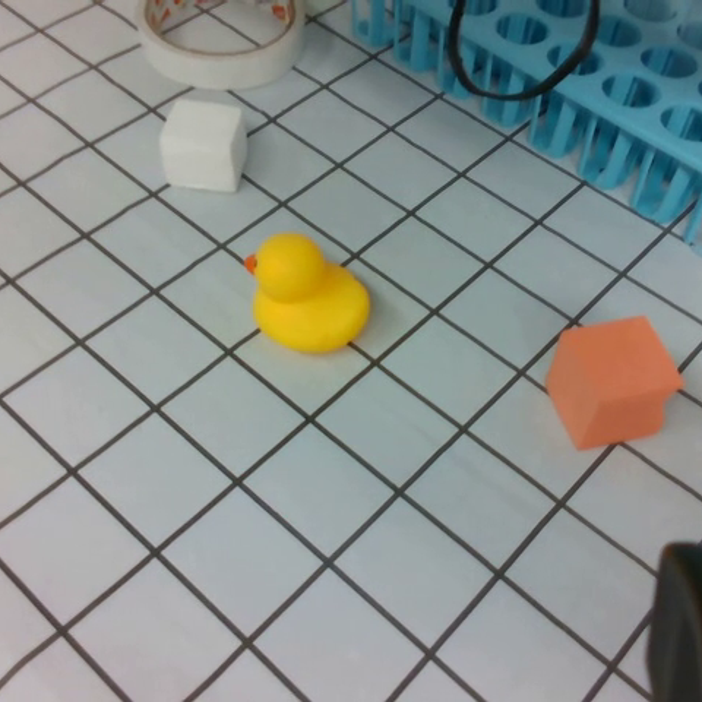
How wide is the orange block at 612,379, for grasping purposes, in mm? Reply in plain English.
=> Width-wise, the orange block at 612,379 comes in at 50 millimeters.
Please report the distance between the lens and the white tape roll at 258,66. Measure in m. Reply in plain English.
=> Along the camera's viewing axis, the white tape roll at 258,66 is 0.48 meters out.
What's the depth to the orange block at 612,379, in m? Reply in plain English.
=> From the lens, the orange block at 612,379 is about 0.33 meters away.
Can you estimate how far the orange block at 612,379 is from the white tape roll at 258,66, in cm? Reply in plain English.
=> In the real scene, the white tape roll at 258,66 and the orange block at 612,379 are separated by 27 centimeters, point to point.
